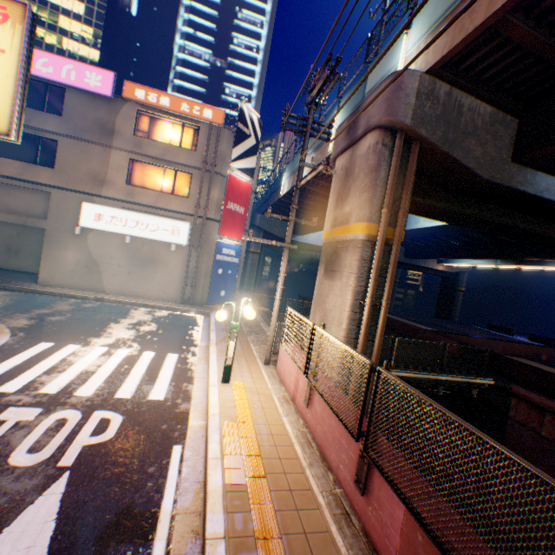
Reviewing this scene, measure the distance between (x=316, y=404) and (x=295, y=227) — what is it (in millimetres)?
26017

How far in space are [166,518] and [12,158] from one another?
21.3 metres

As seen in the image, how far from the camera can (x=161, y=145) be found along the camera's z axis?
17234 mm

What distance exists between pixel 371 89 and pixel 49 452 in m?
13.7

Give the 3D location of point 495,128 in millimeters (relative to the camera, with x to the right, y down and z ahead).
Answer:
(6478, -4417, 8242)

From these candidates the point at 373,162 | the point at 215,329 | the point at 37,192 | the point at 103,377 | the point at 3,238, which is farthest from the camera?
the point at 3,238

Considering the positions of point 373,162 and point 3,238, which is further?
point 3,238

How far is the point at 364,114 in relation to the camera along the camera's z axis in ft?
29.1

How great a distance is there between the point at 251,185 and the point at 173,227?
6767 mm

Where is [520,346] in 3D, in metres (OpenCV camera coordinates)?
(16.71, 4.74, 19.06)

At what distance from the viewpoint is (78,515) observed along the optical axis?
355 centimetres

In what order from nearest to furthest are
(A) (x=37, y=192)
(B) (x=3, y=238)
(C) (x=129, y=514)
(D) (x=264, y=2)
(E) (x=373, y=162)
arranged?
(C) (x=129, y=514)
(E) (x=373, y=162)
(A) (x=37, y=192)
(B) (x=3, y=238)
(D) (x=264, y=2)

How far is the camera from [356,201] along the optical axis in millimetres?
8609

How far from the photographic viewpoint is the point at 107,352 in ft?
28.8

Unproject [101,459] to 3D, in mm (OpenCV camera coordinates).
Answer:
(-2858, 2956, 4516)

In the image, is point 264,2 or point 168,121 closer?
point 168,121

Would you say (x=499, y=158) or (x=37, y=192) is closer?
(x=499, y=158)

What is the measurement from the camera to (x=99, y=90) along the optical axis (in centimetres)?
1606

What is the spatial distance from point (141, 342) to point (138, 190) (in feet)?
36.0

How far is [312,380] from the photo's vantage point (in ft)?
18.9

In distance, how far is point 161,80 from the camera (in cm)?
4197

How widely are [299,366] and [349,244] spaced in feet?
13.7

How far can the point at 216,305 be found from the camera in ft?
63.9
